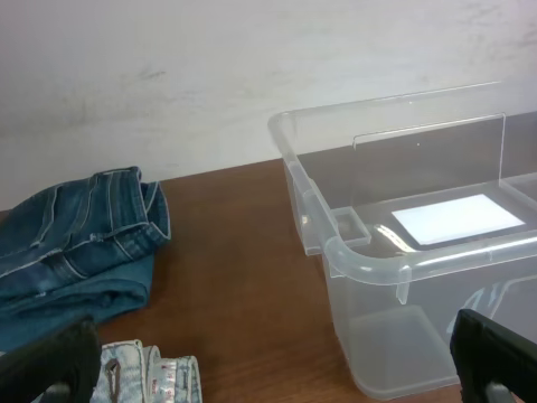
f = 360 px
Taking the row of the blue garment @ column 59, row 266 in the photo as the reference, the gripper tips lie below it.
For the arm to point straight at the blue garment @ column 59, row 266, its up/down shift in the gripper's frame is 12.9 cm down.
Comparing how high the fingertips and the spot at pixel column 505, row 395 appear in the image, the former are higher.
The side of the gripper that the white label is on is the right.
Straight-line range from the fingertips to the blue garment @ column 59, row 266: 31.4 cm.
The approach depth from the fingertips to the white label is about 29.9 cm.
